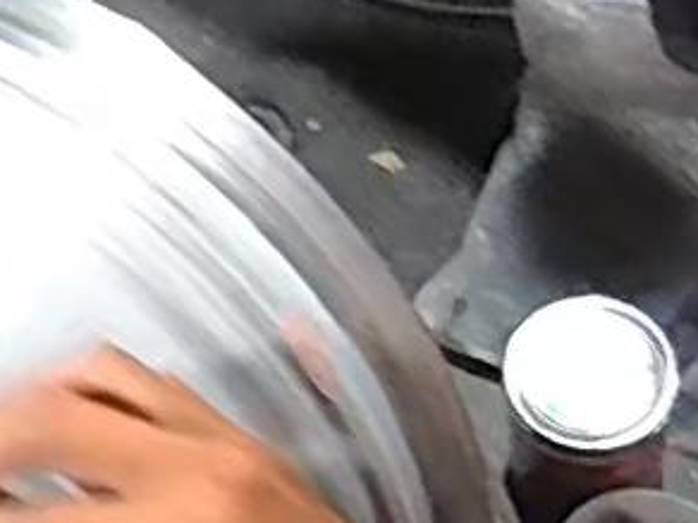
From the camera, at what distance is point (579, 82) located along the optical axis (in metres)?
0.974

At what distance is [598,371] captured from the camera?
829 millimetres

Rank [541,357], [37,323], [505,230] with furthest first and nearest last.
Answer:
[505,230], [541,357], [37,323]

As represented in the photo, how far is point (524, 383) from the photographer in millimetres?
819

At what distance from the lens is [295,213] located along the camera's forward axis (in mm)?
523

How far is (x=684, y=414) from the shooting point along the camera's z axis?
3.031ft

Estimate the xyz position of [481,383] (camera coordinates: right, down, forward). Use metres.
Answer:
(0.092, 0.084, 0.965)

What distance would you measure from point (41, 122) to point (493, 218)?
0.518 meters

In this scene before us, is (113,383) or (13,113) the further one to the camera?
(13,113)

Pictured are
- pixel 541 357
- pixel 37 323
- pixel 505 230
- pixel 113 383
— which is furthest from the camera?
pixel 505 230

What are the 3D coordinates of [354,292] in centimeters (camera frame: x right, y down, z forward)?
(0.2, 1.2, 53.0)

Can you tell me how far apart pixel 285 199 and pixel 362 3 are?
24.30 inches

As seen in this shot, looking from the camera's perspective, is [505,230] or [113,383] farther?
[505,230]

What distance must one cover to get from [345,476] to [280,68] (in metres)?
0.641

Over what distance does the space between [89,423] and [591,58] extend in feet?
2.181

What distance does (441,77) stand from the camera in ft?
3.613

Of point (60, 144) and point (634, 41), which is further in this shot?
point (634, 41)

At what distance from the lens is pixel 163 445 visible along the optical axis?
0.392 meters

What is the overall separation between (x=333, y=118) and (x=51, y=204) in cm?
63.3

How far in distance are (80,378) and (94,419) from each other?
1.6 cm

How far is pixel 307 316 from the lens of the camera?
517 millimetres

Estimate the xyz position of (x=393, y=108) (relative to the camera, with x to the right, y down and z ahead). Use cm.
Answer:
(3.5, -11.8, 110.7)

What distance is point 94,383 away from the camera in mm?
403
